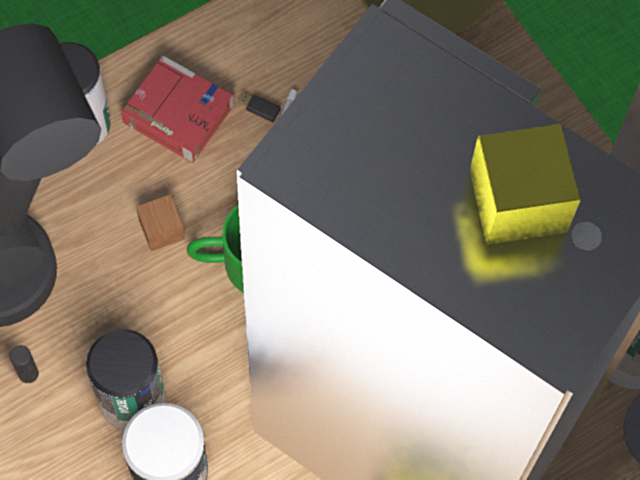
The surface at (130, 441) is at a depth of 5 ft.
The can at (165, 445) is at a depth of 5 ft.
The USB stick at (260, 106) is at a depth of 6 ft.
